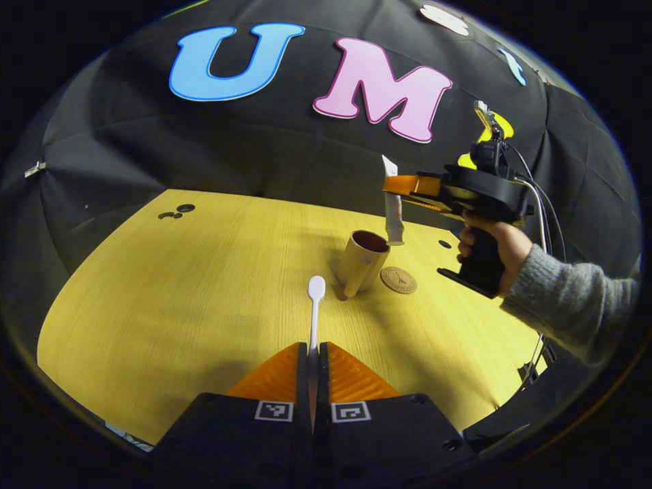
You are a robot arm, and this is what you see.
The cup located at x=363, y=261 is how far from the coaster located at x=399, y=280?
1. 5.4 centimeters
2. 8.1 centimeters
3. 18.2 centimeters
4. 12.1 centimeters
3.
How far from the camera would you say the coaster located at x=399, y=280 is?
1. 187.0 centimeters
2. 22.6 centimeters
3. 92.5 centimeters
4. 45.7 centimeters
4.
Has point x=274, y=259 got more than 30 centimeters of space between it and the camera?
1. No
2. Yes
2.
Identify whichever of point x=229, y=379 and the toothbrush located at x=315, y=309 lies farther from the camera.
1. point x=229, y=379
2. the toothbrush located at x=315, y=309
1.
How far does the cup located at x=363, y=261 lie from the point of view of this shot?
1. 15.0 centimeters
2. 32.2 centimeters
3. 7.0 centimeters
2.
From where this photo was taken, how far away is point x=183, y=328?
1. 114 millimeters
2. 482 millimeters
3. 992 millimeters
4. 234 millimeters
4.
